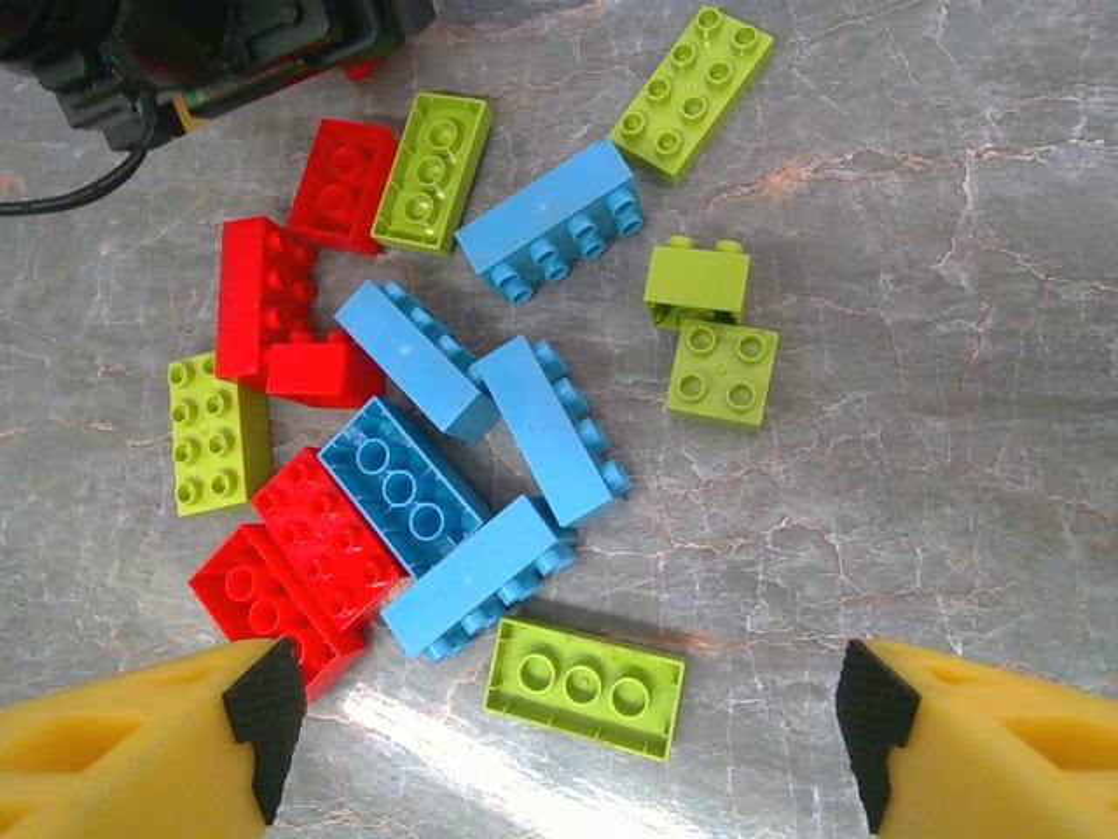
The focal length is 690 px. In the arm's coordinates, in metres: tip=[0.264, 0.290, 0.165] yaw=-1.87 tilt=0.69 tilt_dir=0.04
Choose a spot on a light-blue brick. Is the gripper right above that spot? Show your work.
Light-blue brick: pixel (561, 219)
Where the gripper would land: (683, 596)
Error right in the image ≈ -0.033 m
Error up in the image ≈ 0.127 m
Image right, in the arm's axes = (cos(yaw), sin(yaw)) = (cos(-1.87), sin(-1.87)) = (-0.295, -0.956)
Image up, in the arm's axes = (-sin(yaw), cos(yaw)) = (0.956, -0.295)
Move = error right × image right + error up × image up = -0.033 × (-0.295, -0.956) + 0.127 × (0.956, -0.295) = (0.131, -0.006) m
Target = tip + move = (0.264, 0.290) + (0.131, -0.006) = (0.395, 0.284) m
Length of the move = √(0.131² + (-0.006)²) = 0.131 m
Lined up (within 0.02 m)? 0.131 ≥ 0.02, so no
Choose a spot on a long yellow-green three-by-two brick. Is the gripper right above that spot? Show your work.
Long yellow-green three-by-two brick: pixel (720, 53)
Where the gripper would land: (683, 596)
Error right in the image ≈ 0.023 m
Error up in the image ≈ 0.197 m
Image right, in the arm's axes = (cos(yaw), sin(yaw)) = (cos(-1.87), sin(-1.87)) = (-0.295, -0.956)
Image up, in the arm's axes = (-sin(yaw), cos(yaw)) = (0.956, -0.295)
Move = error right × image right + error up × image up = 0.023 × (-0.295, -0.956) + 0.197 × (0.956, -0.295) = (0.182, -0.080) m
Target = tip + move = (0.264, 0.290) + (0.182, -0.080) = (0.446, 0.210) m
Length of the move = √(0.182² + (-0.080)²) = 0.199 m
Lined up (within 0.02 m)? 0.199 ≥ 0.02, so no
